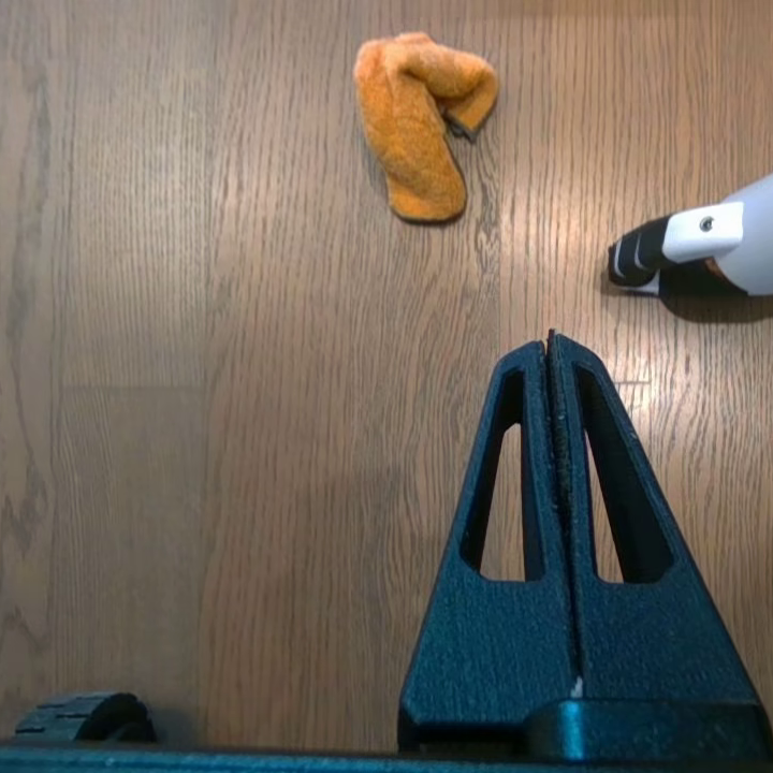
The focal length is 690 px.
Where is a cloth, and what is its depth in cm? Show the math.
Location: (419, 124)
Edge pixels: (389, 204), (437, 43)
Span in the image = √((437 - 389)² + (204 - 43)²) = 168 px
Real span ≈ 13.2 cm
Depth = focal length · real span / span in the image = 690 · 13.2 / 168 = 54.2 cm
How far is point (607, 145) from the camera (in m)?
0.603
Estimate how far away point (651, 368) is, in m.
0.586
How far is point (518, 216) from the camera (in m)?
0.598
